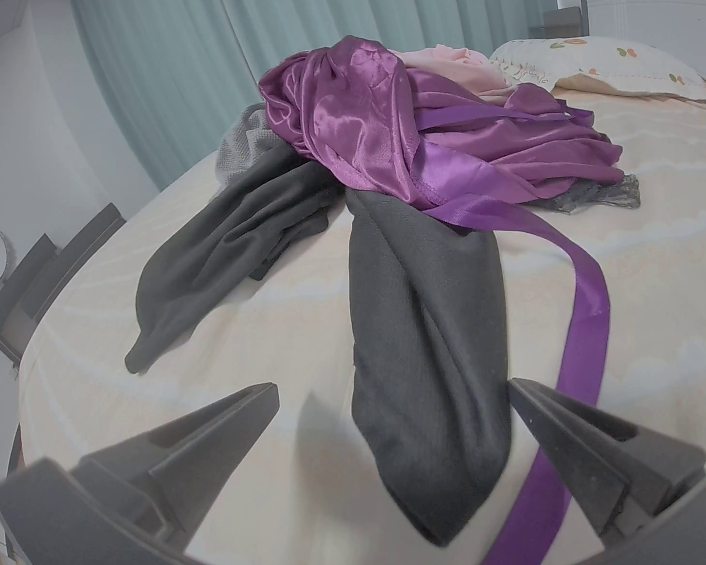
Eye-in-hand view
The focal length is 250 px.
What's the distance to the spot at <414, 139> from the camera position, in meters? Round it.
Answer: Approximately 0.14 meters
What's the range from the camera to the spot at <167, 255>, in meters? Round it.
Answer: Approximately 0.18 meters
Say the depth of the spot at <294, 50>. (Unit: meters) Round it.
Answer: Approximately 1.04 meters
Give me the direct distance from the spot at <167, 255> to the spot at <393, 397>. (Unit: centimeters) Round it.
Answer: Approximately 20 centimeters
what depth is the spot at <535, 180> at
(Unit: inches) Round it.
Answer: Approximately 5 inches
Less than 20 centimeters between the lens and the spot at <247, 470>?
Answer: Yes
